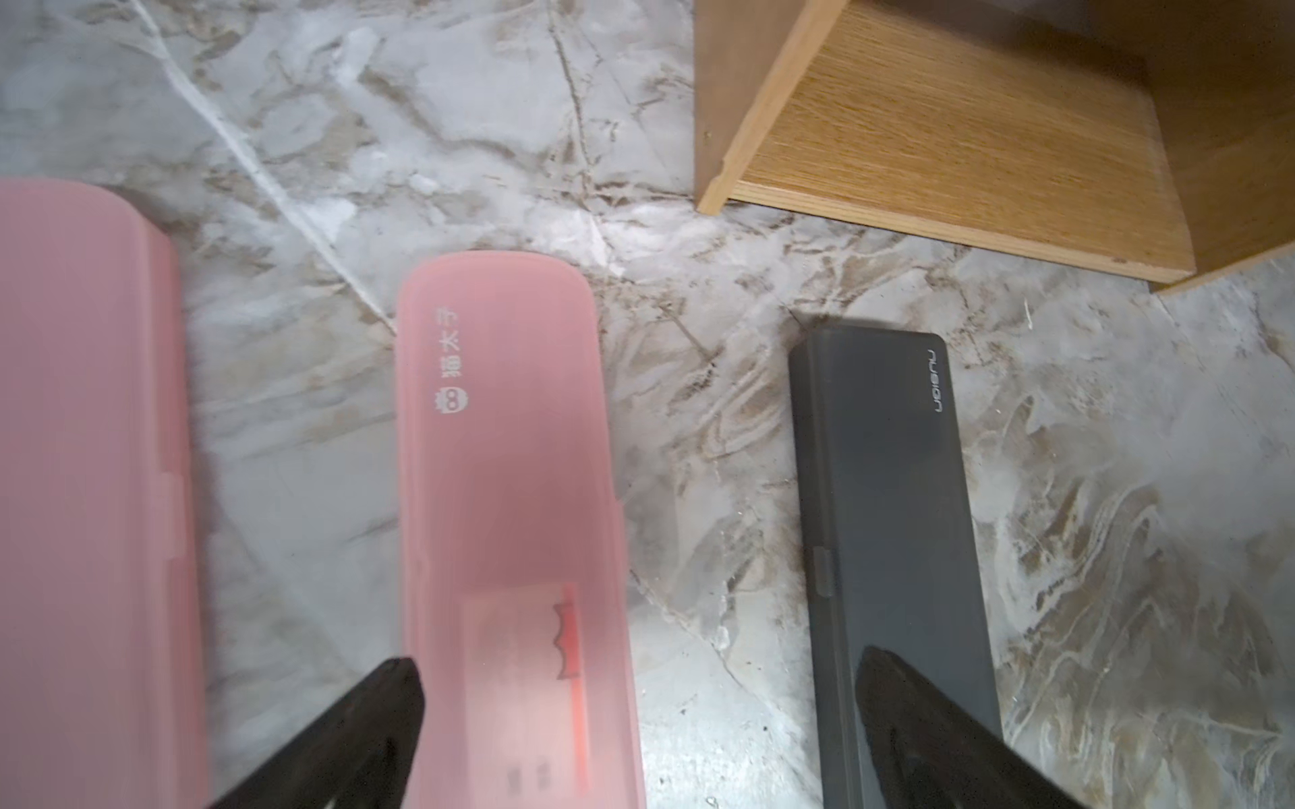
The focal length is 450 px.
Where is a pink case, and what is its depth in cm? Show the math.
Location: (510, 510)
Edges: (403, 534), (622, 528)
Apparent size = sqrt((622 - 403)^2 + (534 - 528)^2) = 219 px
Real size ≈ 7.4 cm
Depth = focal length * real size / apparent size = 450 * 7.4 / 219 = 15.2 cm
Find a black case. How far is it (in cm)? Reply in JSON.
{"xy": [892, 574], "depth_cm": 18.2}
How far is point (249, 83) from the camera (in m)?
0.182
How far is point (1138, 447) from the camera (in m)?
0.261
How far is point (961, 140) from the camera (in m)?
0.241
